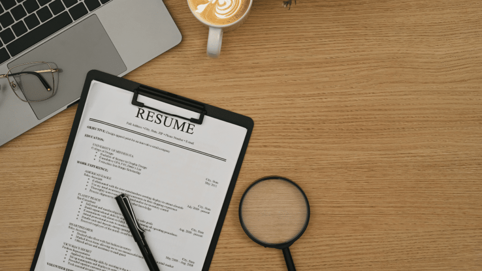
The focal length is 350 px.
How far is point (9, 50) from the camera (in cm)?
44.2
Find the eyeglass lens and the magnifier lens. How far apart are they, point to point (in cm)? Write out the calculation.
Eyeglass lens: at (33, 81), depth ≈ 44.7 cm
Magnifier lens: at (274, 211), depth ≈ 45.0 cm
Offset across the image ≈ 34.8 cm
Depth offset = 45.0 - 44.7 = 0.3 cm
Total distance = √(offset across the image² + depth offset²) = √(34.8² + 0.3²) = 34.8 cm
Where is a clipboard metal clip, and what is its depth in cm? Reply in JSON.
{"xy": [171, 101], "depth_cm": 45.2}
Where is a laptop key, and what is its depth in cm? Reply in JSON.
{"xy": [38, 34], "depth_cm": 44.3}
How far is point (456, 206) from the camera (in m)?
0.464
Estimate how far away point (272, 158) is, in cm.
46.0
